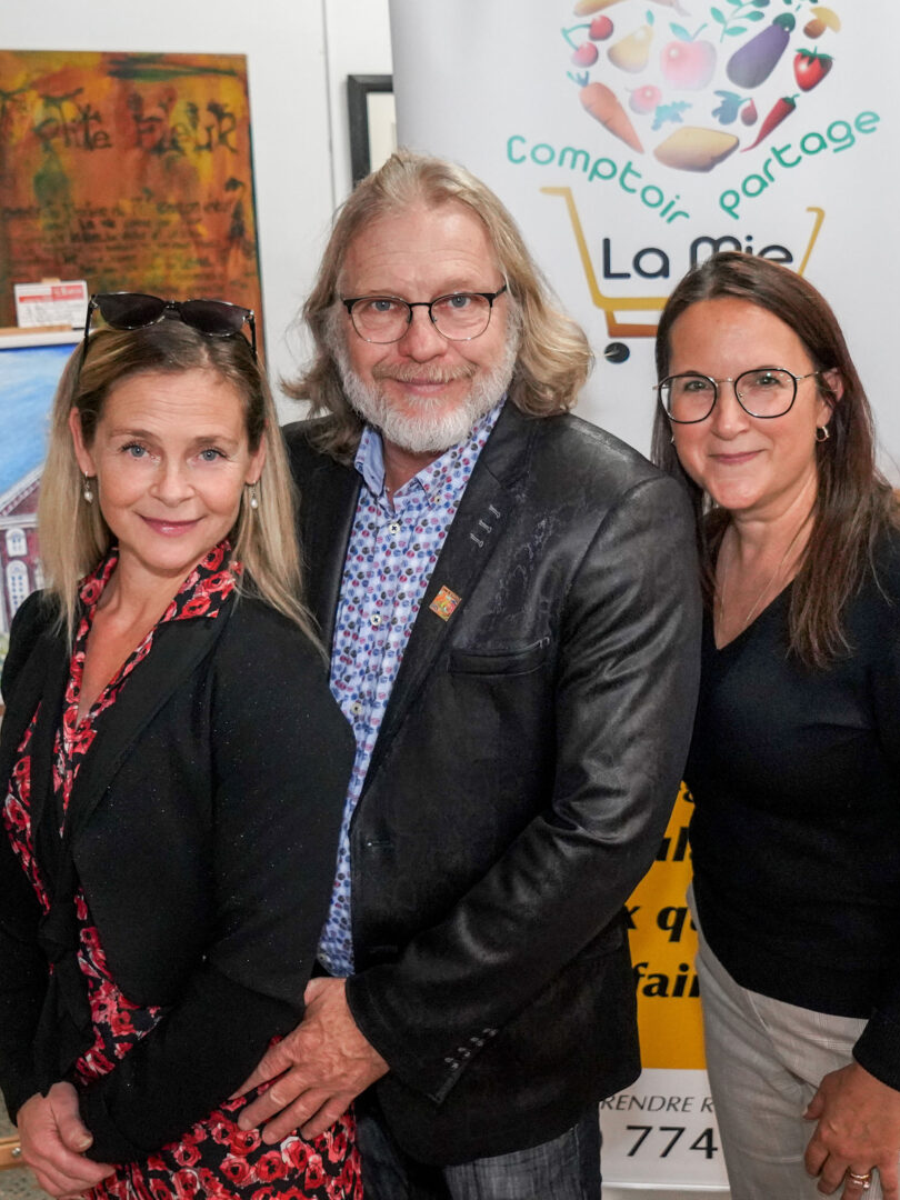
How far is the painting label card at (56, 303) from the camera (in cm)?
297.1
